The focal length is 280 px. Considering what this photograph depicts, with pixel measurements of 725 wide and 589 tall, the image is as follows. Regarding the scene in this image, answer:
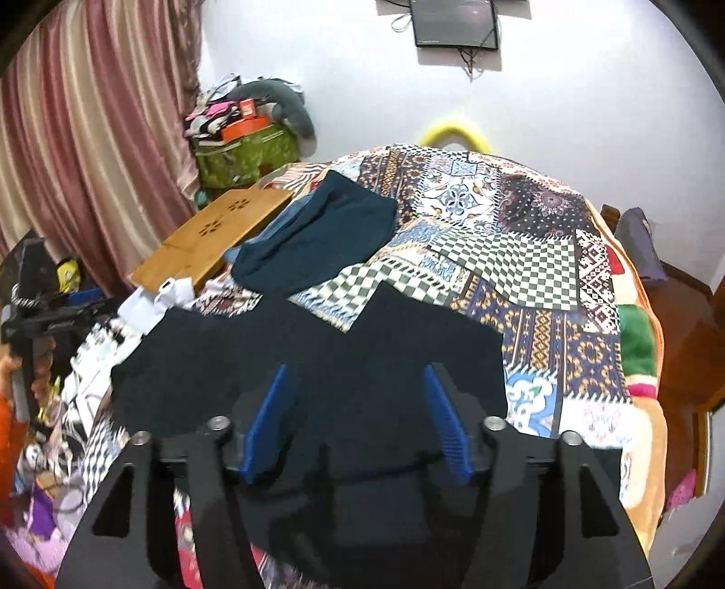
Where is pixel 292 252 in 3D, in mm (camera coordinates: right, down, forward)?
(-117, -92, 521)

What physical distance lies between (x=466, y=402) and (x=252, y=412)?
0.07 meters

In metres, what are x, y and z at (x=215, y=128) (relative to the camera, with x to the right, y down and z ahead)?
(-0.793, -0.982, 1.239)

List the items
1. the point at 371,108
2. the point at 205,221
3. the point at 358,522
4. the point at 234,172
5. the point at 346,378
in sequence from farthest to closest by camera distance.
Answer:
the point at 234,172 → the point at 371,108 → the point at 205,221 → the point at 346,378 → the point at 358,522

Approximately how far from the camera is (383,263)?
0.39 metres

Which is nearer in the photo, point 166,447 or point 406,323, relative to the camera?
point 166,447

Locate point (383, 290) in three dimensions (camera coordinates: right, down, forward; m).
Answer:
(0.037, -0.013, 0.353)

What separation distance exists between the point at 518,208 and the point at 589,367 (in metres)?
0.41

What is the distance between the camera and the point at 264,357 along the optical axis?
274 mm

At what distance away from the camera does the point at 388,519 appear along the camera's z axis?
0.15 m

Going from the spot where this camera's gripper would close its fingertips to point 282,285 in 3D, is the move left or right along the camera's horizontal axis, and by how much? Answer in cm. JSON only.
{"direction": "left", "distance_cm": 12.4}

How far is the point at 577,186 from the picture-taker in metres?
1.03

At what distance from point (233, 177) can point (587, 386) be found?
182.1 cm

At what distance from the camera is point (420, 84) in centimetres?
107.8

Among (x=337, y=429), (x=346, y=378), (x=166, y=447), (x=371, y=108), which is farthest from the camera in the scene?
(x=371, y=108)

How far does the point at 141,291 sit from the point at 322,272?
2.385ft

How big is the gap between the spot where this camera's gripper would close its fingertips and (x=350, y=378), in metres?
0.13

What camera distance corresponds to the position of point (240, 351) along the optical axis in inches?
11.39

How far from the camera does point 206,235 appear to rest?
0.73 meters

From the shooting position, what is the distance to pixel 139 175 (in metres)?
1.17

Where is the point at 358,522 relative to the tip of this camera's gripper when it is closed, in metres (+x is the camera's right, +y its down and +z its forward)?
(0.002, 0.121, 0.025)

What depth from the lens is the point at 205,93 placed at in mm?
1341

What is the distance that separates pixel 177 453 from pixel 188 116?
2098 millimetres

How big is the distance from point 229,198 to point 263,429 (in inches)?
39.52

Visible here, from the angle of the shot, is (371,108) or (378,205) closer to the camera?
(378,205)

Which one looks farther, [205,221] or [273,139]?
[273,139]

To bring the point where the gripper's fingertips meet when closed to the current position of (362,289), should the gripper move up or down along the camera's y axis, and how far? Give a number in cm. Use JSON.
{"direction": "up", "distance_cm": 5.1}
